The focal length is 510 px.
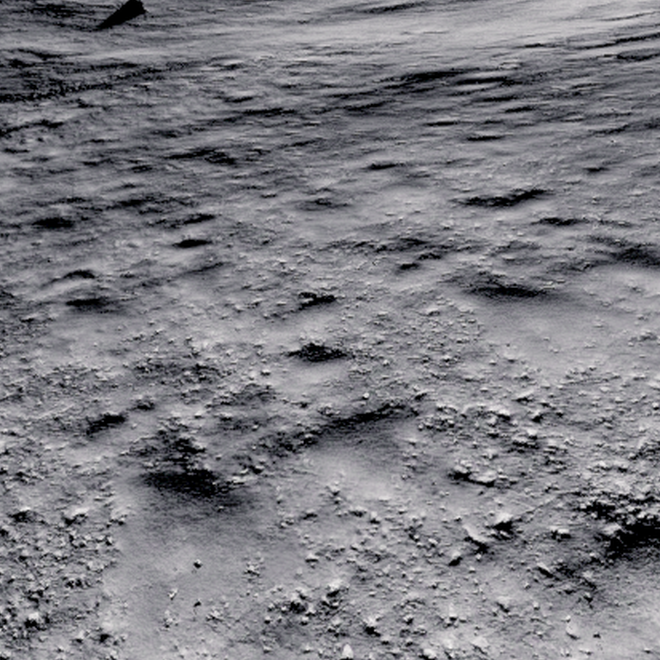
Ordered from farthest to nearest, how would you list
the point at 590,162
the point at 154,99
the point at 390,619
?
the point at 154,99
the point at 590,162
the point at 390,619

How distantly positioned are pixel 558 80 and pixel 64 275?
12854mm

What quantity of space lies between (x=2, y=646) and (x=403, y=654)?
2807 millimetres

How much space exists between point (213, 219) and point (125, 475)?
18.8ft

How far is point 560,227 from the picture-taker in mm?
7134

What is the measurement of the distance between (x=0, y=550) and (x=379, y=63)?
62.4 ft

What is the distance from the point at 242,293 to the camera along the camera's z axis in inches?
279

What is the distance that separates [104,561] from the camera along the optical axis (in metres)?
4.15

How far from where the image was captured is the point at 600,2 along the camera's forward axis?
22604 mm

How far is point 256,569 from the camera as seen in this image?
391cm

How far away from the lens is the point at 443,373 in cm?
521

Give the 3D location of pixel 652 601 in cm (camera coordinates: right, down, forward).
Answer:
(199, 166, 335)

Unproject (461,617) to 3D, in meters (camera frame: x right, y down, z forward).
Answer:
(0.83, 1.82, 3.45)

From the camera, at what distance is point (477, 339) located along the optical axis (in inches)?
217

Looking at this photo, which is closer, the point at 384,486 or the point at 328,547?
the point at 328,547

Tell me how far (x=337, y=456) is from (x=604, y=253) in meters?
4.39

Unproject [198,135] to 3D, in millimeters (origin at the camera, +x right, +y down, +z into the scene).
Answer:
(-3797, -5670, 14281)

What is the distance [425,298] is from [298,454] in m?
2.65

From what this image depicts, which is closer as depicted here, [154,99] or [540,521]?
[540,521]

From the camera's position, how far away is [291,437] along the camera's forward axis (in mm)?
4865

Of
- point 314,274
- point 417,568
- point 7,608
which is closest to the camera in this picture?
point 417,568

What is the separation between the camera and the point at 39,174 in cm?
1339

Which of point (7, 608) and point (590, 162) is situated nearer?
point (7, 608)
